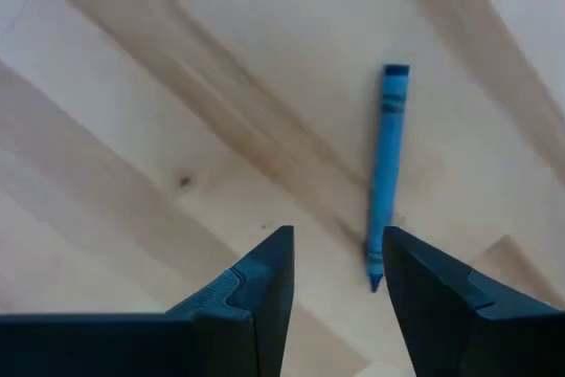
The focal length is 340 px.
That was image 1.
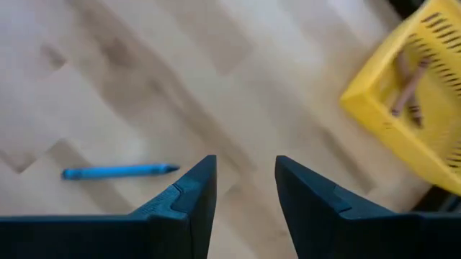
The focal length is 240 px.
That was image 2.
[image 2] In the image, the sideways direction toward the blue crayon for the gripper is left.
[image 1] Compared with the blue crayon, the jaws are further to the left in the image.
